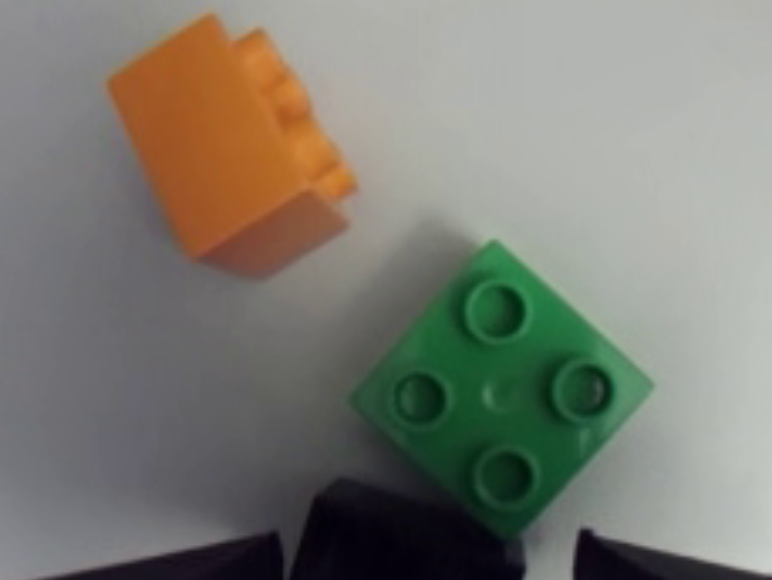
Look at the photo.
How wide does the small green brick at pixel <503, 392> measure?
1.2 inches
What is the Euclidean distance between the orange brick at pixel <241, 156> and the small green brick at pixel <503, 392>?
1.9 inches
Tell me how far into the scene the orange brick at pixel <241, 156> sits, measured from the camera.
3.8 inches
